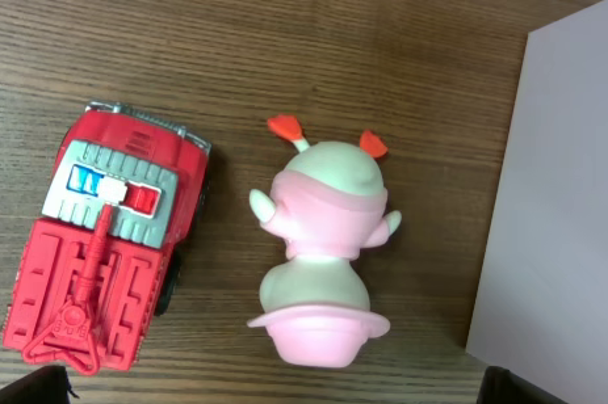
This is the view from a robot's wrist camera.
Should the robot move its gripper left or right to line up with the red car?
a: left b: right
a
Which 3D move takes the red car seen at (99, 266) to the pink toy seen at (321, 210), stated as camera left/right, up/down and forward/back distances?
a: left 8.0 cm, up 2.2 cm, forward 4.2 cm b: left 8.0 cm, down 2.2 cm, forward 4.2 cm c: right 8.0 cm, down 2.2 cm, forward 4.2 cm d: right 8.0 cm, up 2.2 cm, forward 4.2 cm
d
